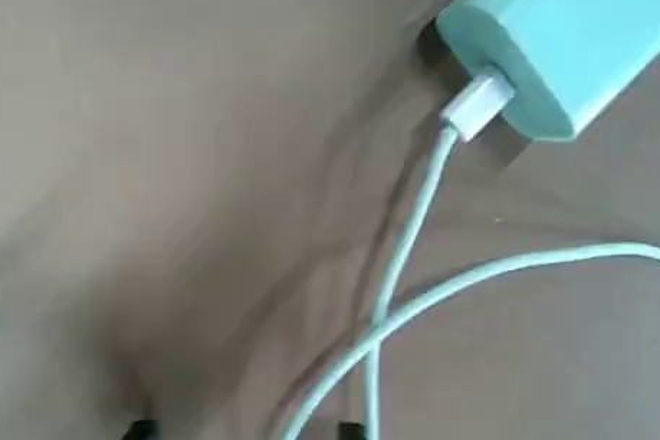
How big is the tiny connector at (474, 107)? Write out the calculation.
True size ≈ 1.8 cm
Edge pixels: (453, 129), (506, 76)
Size in pixels = √((506 − 453)² + (129 − 76)²) = 75 px
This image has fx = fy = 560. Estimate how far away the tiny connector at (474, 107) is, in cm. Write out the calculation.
Depth = focal length × true size / size in pixels = 560 × 1.8 / 75 = 13.4 cm
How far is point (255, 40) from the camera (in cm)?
13.6
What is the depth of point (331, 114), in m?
0.144
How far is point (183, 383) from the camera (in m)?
0.157
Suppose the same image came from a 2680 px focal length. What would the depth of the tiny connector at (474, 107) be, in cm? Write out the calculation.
Depth = focal length × true size / size in pixels = 2680 × 1.8 / 75 = 64.3 cm
